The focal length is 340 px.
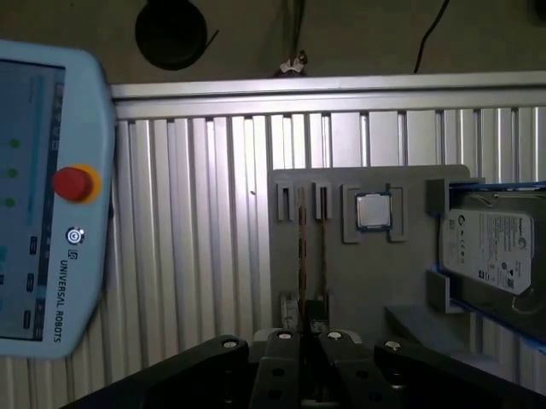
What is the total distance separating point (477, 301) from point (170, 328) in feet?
0.960

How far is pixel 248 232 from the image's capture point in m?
0.348

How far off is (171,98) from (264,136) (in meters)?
0.104

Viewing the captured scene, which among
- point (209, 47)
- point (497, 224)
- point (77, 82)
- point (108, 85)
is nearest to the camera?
point (497, 224)

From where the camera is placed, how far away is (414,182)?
1.120ft

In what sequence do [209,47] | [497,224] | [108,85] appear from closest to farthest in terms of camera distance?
1. [497,224]
2. [108,85]
3. [209,47]

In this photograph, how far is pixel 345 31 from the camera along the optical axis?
3.767 feet

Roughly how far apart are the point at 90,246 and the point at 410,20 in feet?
4.149

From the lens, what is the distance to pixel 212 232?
34.8cm

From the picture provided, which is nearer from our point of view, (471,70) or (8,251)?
(8,251)

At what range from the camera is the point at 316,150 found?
13.62 inches

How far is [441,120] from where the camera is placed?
0.349 m

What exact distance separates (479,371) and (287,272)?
0.261m

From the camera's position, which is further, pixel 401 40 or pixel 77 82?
pixel 401 40

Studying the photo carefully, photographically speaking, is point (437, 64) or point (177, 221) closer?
point (177, 221)

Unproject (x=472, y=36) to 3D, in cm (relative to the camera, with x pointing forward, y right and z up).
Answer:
(117.4, 70.0, 60.6)

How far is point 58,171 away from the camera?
11.42 inches

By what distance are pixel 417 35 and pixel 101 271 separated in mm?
1256

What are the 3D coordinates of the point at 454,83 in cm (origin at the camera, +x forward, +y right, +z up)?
(34.4, 18.6, 12.8)

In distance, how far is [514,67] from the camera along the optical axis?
118.0 centimetres

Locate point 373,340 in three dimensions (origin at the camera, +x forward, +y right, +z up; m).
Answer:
(0.348, 0.103, -0.137)

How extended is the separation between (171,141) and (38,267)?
0.575 ft

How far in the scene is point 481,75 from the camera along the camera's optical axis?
13.53 inches
